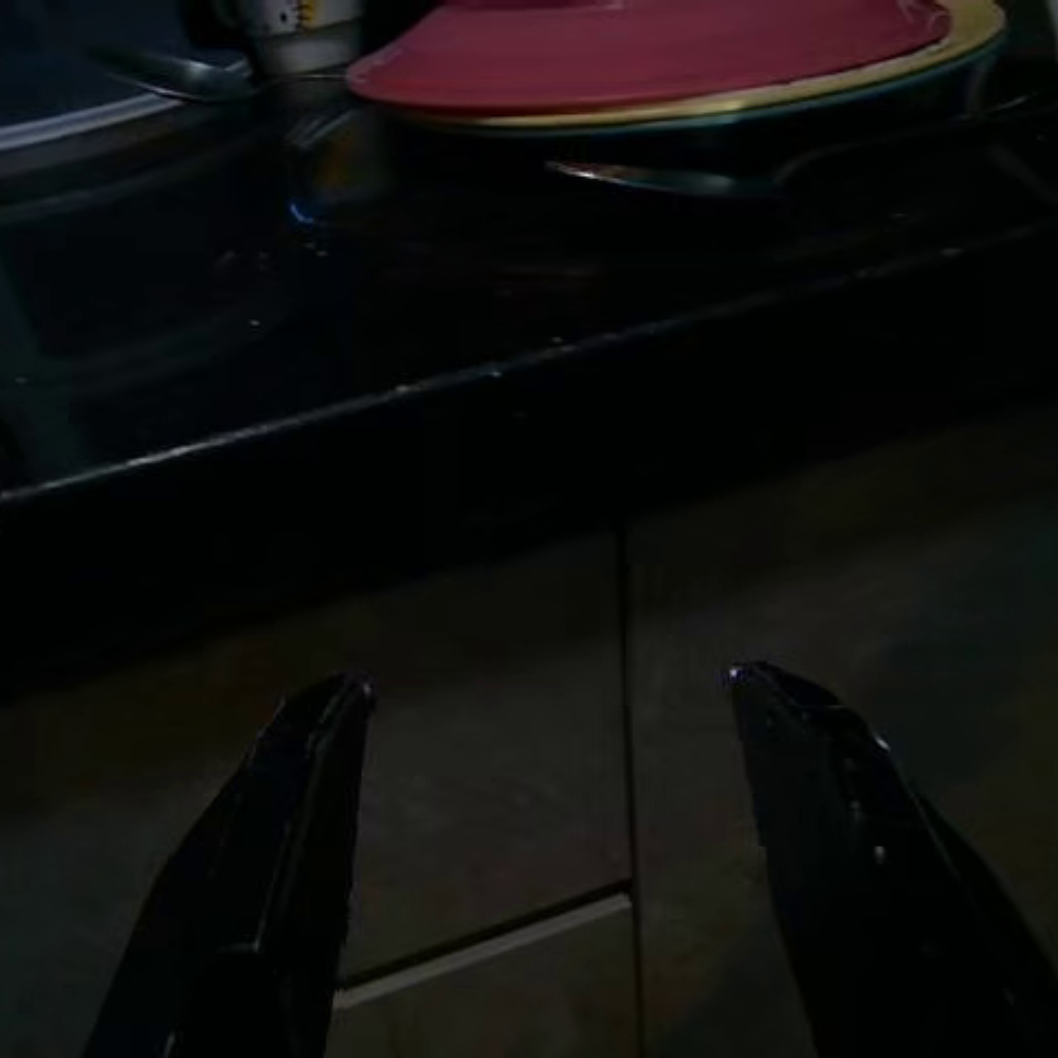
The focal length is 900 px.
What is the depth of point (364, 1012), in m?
0.34
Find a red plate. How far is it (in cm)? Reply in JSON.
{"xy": [481, 56], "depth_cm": 29.4}
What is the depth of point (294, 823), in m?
0.08
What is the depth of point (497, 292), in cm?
21.8
